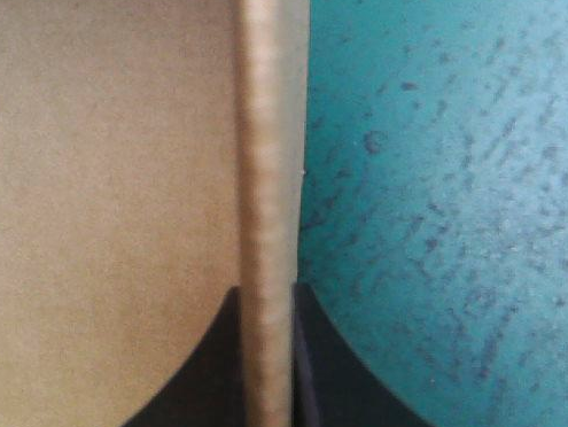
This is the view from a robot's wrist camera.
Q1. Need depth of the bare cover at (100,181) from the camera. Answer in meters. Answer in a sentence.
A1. The bare cover at (100,181) sits about 0.170m away.

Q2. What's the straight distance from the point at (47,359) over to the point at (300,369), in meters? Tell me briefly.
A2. Estimated: 0.128m.

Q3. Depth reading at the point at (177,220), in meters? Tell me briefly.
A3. Maybe 0.171m.

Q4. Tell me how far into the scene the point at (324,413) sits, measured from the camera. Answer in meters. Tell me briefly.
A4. Looks like 0.075m.

